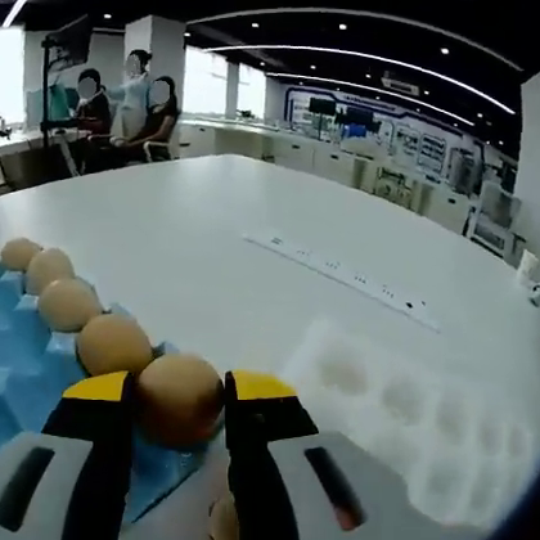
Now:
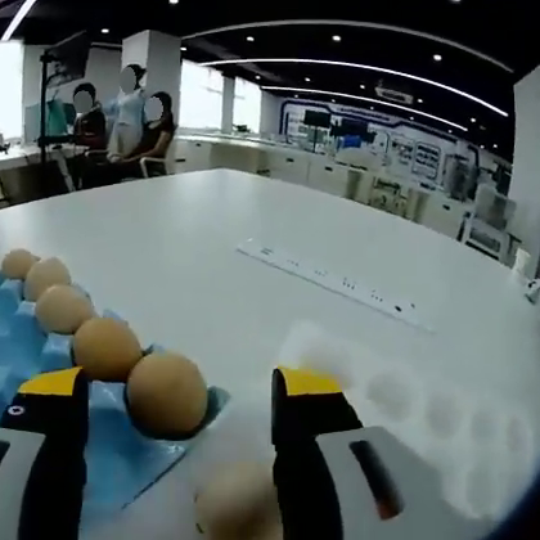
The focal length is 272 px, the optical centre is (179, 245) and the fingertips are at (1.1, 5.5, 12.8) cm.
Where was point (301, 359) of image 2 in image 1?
[315, 360]
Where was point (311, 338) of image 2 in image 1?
[325, 337]
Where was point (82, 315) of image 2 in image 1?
[88, 311]
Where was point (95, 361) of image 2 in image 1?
[103, 362]
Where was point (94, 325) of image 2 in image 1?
[101, 322]
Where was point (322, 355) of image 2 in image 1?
[336, 355]
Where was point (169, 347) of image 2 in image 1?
[183, 347]
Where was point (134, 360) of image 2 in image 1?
[144, 360]
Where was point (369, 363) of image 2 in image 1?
[382, 363]
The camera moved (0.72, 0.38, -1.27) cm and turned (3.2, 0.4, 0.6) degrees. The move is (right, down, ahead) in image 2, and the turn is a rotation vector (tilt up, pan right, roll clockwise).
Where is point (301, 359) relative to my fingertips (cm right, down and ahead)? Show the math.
Same point in image 1: (315, 360)
Lens distortion: too large to triangulate
Depth by eye ≈ 15.7 cm
Right of the camera ≈ 8.2 cm
Down from the camera ≈ 7.6 cm
Offset = (right, down, depth) - fingertips = (8.2, 7.6, 15.7) - (1.1, 5.5, 12.8) = (7.1, 2.1, 2.9) cm
Between the fingers? no
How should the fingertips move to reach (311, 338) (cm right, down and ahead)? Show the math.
Same point in image 1: (325, 337)
Lens distortion: too large to triangulate
Depth by eye ≈ 17.6 cm
Right of the camera ≈ 9.8 cm
Down from the camera ≈ 6.9 cm
Offset = (right, down, depth) - fingertips = (9.8, 6.9, 17.6) - (1.1, 5.5, 12.8) = (8.7, 1.4, 4.8) cm
Between the fingers? no
